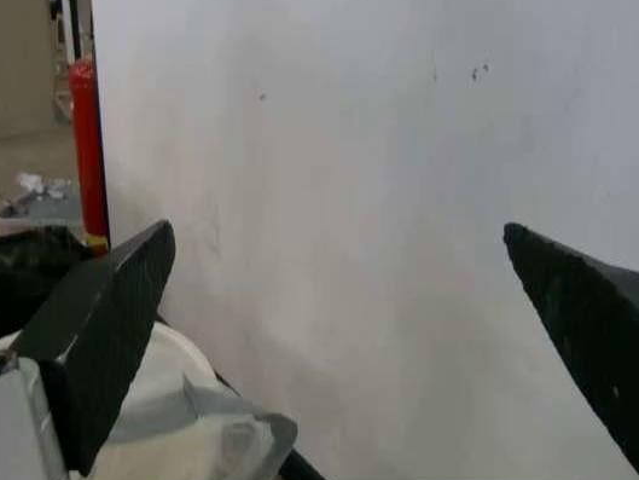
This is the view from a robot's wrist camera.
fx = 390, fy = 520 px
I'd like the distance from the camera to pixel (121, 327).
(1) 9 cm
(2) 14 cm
1
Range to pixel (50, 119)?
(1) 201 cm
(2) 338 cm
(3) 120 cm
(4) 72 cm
1
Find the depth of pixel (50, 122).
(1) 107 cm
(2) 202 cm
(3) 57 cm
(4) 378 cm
2
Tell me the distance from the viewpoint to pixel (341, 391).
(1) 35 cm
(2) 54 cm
2
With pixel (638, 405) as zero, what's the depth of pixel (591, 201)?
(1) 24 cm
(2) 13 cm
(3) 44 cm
1
